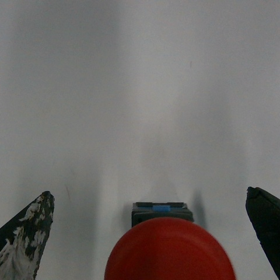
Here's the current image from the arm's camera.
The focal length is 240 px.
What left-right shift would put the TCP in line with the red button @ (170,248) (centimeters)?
right: 0.4 cm
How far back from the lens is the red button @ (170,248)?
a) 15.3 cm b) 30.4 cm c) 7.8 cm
c
